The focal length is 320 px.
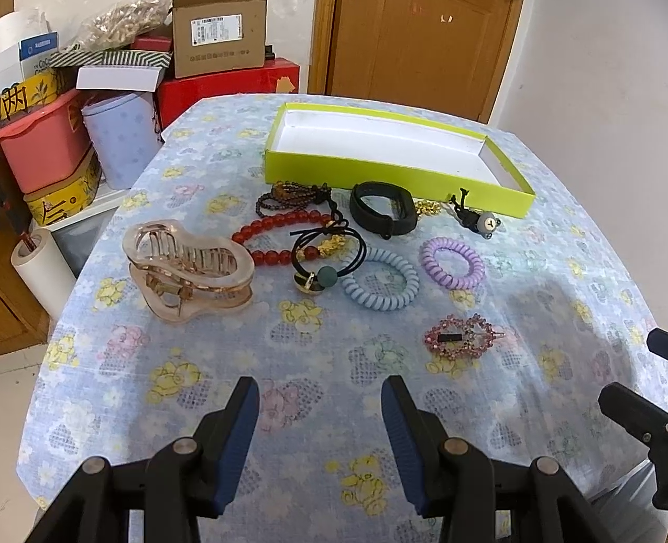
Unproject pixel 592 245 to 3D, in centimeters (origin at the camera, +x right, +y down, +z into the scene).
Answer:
(33.1, -4.2, 31.3)

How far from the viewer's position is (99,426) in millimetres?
123

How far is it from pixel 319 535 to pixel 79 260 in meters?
0.992

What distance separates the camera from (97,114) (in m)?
0.541

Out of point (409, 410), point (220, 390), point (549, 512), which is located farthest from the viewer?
point (220, 390)

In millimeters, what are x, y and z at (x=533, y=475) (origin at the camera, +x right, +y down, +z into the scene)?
(52, 50, 58)

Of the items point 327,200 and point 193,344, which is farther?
point 327,200

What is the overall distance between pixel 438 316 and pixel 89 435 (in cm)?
22.4

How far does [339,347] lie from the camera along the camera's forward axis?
18.0 cm

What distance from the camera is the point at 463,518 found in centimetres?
4.8

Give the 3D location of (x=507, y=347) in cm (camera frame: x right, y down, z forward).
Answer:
(11.9, 4.9, 19.3)

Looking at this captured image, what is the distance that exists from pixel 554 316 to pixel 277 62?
0.962 m

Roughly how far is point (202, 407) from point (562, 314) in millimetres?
276

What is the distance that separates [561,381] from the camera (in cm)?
17.9

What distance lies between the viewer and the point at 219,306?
17.7 centimetres

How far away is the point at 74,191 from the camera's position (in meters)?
0.588

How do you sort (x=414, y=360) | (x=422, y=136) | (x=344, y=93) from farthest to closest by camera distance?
(x=344, y=93) → (x=422, y=136) → (x=414, y=360)

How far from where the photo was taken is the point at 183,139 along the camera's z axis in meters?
0.347

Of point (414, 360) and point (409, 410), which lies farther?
point (414, 360)

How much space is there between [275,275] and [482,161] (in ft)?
1.124

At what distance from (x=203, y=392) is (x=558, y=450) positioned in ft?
0.713

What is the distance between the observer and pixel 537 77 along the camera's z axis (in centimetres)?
105.1
